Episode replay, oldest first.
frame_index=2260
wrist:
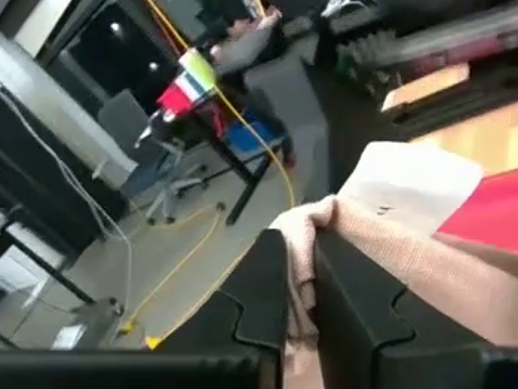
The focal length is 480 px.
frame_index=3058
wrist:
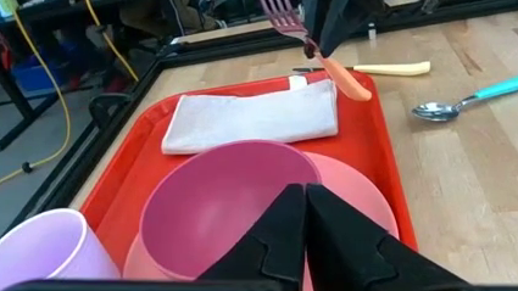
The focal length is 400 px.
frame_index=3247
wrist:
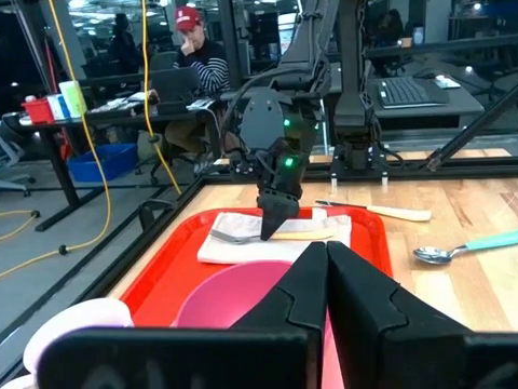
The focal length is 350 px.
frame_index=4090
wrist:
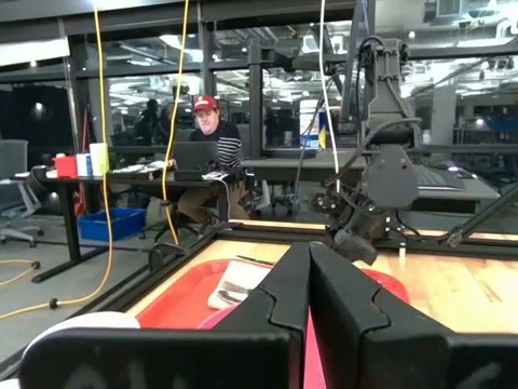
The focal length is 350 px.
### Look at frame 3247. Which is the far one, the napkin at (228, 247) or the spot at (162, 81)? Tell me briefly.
It's the spot at (162, 81).

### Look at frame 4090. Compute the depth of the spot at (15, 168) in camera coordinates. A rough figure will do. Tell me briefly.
3.6 m from the camera.

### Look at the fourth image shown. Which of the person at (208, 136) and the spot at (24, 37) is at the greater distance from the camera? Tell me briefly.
The spot at (24, 37) is deeper.

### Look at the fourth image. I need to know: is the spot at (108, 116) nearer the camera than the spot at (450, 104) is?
No.

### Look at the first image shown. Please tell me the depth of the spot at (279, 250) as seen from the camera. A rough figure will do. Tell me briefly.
Estimated at 0.1 m.

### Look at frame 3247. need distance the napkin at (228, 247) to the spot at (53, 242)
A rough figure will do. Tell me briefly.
About 2.5 m, straight-line.

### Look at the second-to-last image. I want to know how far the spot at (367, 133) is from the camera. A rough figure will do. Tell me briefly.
I'd say 0.7 m.

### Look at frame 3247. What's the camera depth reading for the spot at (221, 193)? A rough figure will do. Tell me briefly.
Depth: 0.8 m.

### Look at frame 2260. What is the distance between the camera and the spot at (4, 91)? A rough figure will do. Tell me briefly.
It's 4.4 m away.

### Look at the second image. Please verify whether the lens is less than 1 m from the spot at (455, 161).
Yes.

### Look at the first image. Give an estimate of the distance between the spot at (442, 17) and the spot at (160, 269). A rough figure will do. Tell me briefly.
Around 3.6 m.

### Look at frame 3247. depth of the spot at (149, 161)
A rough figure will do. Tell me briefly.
3.6 m or so.

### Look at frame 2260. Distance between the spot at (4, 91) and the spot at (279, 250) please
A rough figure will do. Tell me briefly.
Around 5.1 m, point to point.

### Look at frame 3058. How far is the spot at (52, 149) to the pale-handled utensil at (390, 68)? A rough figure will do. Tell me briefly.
~2.5 m

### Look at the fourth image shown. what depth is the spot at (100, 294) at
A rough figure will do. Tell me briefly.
Around 2.5 m.

